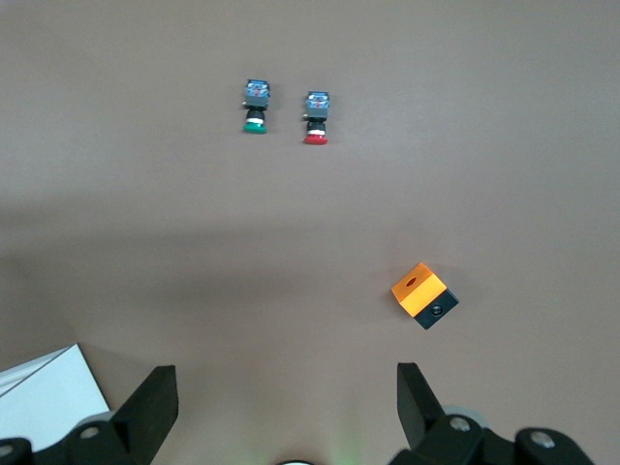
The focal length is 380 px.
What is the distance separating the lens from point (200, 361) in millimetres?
703

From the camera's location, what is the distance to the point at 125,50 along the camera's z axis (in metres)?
0.61

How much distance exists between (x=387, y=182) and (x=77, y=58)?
556mm

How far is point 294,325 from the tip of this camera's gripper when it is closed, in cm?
53.4

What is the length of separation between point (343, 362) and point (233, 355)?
0.20 m

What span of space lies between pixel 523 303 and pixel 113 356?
76.5 cm

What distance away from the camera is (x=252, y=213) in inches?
25.70

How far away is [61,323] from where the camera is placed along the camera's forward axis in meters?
0.69

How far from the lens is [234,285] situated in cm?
67.6

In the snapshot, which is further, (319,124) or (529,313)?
(529,313)

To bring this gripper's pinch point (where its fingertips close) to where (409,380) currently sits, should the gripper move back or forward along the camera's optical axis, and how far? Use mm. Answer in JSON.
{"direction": "back", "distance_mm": 28}

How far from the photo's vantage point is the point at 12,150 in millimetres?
643

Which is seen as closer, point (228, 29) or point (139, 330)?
point (228, 29)

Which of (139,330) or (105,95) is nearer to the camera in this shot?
(105,95)

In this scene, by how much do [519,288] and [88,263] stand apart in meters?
0.78

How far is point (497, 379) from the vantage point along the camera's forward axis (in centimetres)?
69.7

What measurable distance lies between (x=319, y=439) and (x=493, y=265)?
1.531 feet

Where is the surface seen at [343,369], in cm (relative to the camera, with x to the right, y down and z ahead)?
(5.8, 25.4, 70.0)

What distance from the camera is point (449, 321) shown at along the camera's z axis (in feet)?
2.23

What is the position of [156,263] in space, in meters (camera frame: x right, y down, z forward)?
(-0.280, 0.052, 0.672)

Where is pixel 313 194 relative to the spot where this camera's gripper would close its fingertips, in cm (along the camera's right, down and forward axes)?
(1.3, -12.8, 48.1)

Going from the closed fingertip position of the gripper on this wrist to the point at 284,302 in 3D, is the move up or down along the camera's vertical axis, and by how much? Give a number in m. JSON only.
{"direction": "down", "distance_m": 0.065}

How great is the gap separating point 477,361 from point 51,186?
82.9 centimetres

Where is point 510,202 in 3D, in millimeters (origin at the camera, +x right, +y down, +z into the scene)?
(339, -53, 640)

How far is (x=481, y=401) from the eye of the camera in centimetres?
70.6
